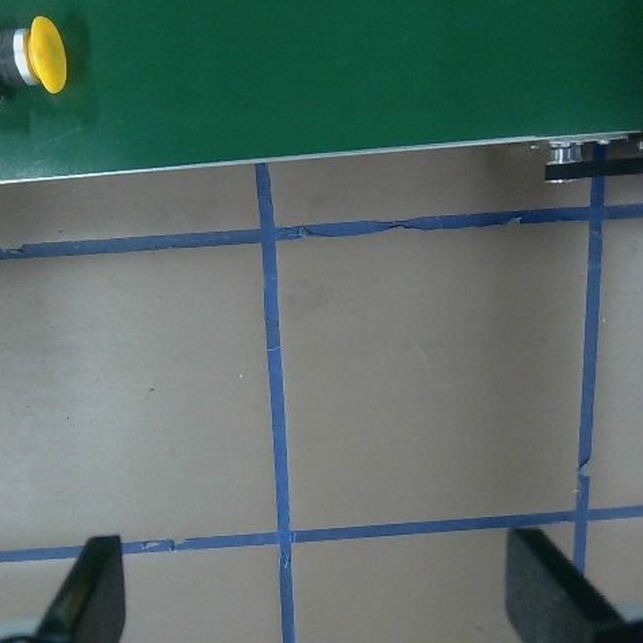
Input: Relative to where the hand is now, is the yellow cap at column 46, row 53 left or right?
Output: Left
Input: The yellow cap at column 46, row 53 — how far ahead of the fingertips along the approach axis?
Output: ~203 mm
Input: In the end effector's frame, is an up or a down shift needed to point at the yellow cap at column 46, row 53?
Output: Up
